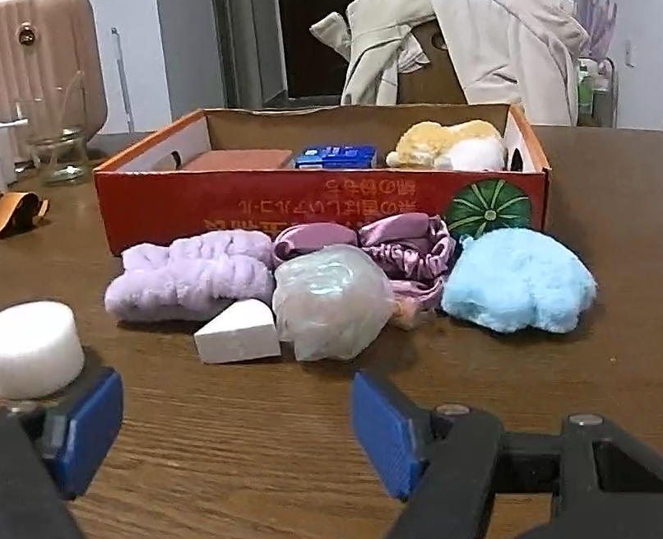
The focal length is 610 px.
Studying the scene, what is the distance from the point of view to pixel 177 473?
249mm

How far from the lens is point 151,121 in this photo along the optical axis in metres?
2.919

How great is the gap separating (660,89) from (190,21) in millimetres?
2445

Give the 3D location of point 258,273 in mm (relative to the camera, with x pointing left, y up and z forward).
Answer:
(42, -2, 349)

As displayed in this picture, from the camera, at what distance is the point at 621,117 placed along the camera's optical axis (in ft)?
6.325

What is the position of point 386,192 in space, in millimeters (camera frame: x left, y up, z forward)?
(-36, 49, 392)

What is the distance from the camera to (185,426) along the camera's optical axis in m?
0.277

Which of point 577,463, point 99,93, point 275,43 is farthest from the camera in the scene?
point 275,43

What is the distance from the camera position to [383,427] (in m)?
0.111

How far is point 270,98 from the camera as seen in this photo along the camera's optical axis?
181.16 inches

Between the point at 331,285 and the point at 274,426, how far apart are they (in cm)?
7.3

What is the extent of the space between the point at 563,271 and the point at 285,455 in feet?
0.611

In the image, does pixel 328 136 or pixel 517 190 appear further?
pixel 328 136

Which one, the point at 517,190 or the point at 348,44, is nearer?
the point at 517,190

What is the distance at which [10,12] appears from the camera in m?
0.639

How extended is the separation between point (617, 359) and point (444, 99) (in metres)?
1.035

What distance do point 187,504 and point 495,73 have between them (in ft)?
3.780

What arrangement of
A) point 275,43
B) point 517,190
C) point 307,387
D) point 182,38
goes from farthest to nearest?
point 275,43 → point 182,38 → point 517,190 → point 307,387

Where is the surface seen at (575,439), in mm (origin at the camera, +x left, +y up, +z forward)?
(-40, -27, 91)

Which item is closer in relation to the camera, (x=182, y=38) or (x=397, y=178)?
(x=397, y=178)

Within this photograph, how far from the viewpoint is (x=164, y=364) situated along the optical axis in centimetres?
32.6

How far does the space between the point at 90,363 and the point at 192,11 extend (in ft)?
10.443

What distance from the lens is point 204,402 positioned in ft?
0.963
